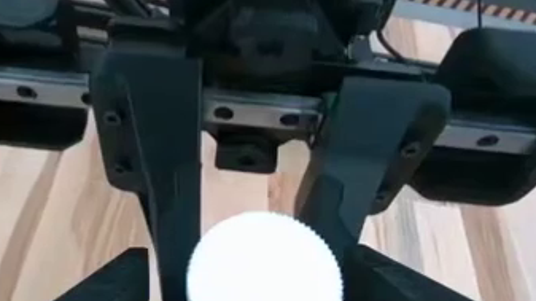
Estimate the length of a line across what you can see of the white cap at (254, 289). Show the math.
Physical size ≈ 2.6 cm
Opposite edges: (188, 289), (341, 289)
Size in the image = 341 - 188 = 153 px
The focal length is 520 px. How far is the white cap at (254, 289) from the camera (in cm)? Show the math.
Depth = focal length × physical size / size in the image = 520 × 2.6 / 153 = 8.8 cm
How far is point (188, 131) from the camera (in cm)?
13.0
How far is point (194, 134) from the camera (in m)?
0.130
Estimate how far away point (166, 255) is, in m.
0.120
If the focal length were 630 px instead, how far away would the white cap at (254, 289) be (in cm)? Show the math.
Depth = focal length × physical size / size in the image = 630 × 2.6 / 153 = 10.7 cm
